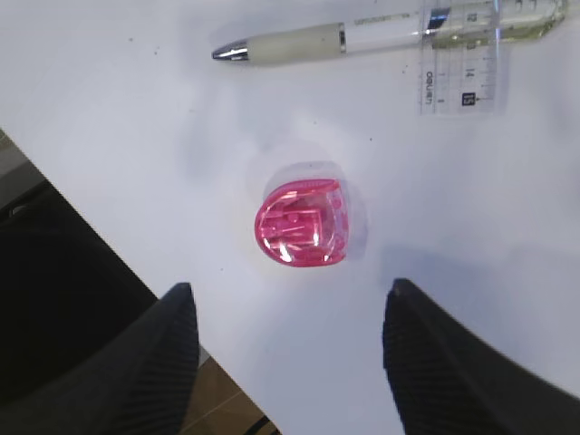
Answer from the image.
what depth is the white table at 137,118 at About 8.1 in
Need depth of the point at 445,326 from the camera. About 3.6 in
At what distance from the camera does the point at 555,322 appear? About 8.1 in
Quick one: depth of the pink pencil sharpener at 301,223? About 7.5 in
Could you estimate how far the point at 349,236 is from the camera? About 8.1 in
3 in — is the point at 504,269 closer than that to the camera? No
